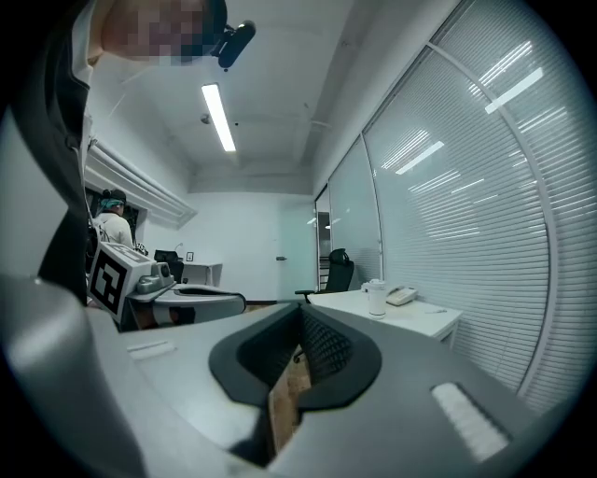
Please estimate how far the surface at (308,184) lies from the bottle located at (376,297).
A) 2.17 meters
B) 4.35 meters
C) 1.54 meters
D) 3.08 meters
D

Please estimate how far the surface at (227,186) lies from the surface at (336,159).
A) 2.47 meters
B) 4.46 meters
A

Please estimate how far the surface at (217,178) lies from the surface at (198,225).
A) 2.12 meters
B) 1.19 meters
B

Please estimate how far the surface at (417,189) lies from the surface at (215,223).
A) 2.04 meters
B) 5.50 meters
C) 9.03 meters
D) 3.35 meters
D

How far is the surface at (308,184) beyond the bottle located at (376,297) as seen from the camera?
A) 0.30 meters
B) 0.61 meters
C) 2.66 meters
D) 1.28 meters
C

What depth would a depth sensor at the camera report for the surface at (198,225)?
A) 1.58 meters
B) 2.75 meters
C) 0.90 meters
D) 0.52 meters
B

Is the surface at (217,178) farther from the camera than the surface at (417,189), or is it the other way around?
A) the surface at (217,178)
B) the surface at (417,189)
A

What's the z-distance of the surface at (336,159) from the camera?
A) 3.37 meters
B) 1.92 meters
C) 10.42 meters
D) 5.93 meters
B

